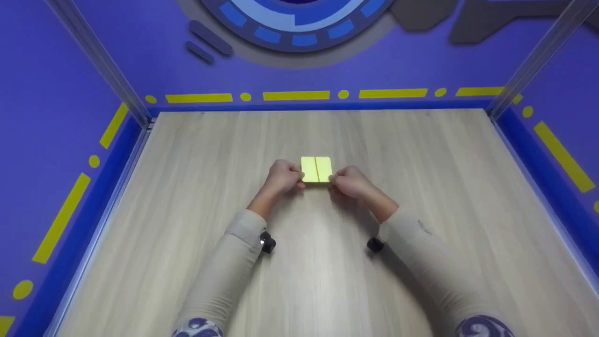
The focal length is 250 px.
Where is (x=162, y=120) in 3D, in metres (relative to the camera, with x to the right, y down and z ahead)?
(-0.450, -0.149, 0.838)

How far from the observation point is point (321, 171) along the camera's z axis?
25.98 inches

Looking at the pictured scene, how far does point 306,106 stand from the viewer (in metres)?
0.845

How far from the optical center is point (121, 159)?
79.3cm

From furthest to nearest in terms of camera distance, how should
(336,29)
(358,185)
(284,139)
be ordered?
(284,139) → (336,29) → (358,185)

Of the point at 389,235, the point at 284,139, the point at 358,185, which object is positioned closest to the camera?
the point at 389,235

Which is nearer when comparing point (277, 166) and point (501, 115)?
point (277, 166)

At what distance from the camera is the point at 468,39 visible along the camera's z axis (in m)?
0.665

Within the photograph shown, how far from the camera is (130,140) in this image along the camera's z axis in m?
0.831

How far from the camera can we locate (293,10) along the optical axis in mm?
610

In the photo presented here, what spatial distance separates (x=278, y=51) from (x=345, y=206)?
46.3 cm

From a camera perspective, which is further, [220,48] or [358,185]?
[220,48]

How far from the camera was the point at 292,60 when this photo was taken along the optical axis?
0.723 meters

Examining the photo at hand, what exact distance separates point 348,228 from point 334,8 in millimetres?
543

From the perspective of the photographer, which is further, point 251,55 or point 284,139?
point 284,139

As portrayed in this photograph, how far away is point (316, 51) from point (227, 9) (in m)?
0.250

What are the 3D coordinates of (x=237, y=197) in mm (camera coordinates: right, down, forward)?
(-158, 90, 666)

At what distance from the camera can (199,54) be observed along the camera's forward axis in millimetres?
696

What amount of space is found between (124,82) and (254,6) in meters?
0.463

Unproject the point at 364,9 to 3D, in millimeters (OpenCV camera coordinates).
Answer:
(169, -382, 609)

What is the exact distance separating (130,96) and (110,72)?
0.313ft

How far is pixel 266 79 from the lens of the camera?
2.525 feet

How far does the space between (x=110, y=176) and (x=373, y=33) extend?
2.809 feet
